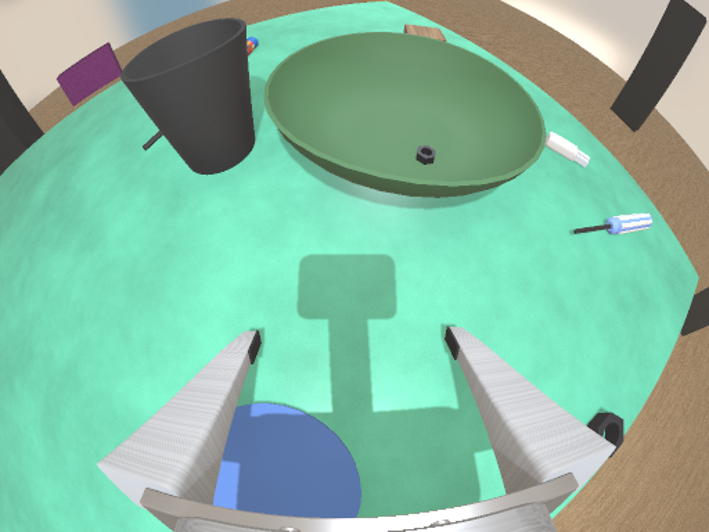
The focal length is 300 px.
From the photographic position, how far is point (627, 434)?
707 mm

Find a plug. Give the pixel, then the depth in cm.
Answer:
(567,148), 21.4 cm

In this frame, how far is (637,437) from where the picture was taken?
69.3 centimetres

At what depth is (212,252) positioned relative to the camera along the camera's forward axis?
174 mm

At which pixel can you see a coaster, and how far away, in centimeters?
[287, 466], 12.0 centimeters

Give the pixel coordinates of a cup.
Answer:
[198,93]

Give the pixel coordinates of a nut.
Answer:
[427, 153]

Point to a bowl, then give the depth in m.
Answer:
[402,111], 0.230 m

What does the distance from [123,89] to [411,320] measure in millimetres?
472

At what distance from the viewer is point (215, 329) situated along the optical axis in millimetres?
153

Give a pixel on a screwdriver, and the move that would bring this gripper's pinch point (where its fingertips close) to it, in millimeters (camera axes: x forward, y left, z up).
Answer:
[621,225], offset (32, -218, 68)

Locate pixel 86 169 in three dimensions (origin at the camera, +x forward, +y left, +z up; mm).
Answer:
(214, 281, 101)

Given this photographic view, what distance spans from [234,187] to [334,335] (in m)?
0.12

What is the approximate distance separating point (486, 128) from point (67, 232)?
37.7cm

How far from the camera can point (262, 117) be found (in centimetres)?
23.1

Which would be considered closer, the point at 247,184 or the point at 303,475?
the point at 303,475

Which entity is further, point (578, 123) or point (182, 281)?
point (578, 123)

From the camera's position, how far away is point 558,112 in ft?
0.85

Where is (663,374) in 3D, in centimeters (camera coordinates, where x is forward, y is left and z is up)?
(79.3, -144.3, -50.7)

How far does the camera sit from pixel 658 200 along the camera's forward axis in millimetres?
1256

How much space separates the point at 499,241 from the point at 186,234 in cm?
20.8

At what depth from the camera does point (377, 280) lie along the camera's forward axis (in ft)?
0.55

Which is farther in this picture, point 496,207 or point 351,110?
point 351,110
